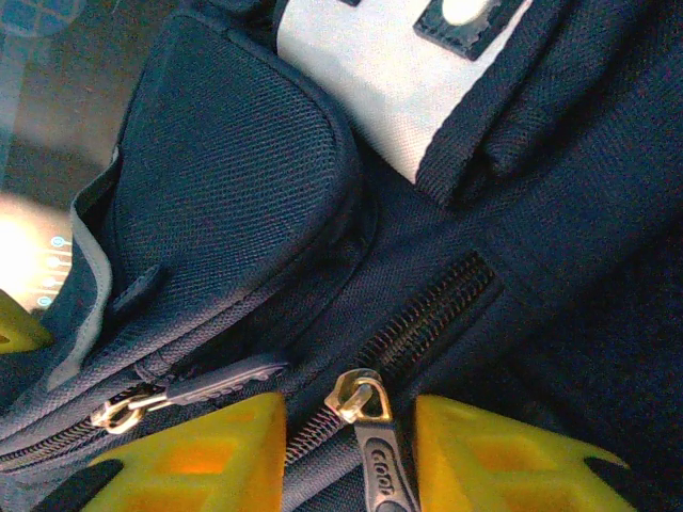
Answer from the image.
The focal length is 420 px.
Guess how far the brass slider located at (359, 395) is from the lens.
roughly 3.2 in
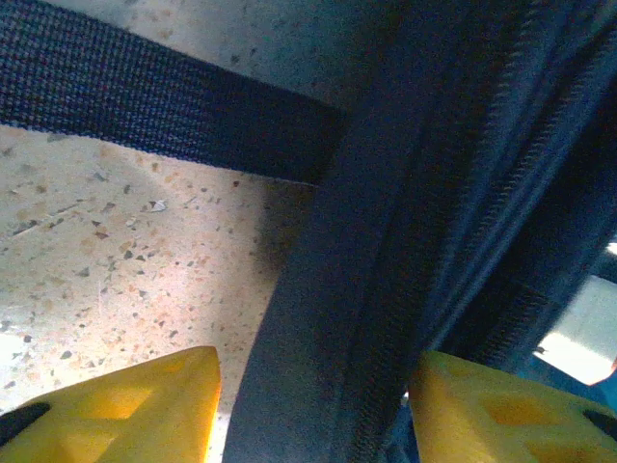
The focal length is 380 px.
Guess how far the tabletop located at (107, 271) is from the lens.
roughly 4.0 in
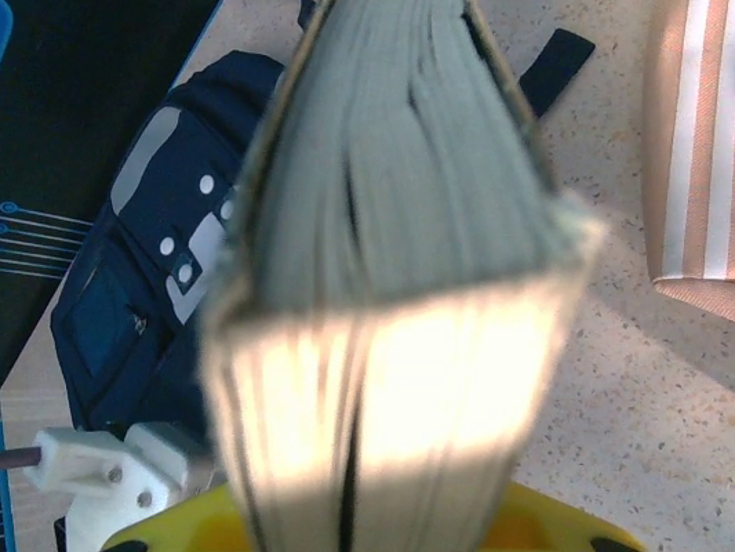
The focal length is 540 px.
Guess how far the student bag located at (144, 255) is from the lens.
roughly 17.1 in
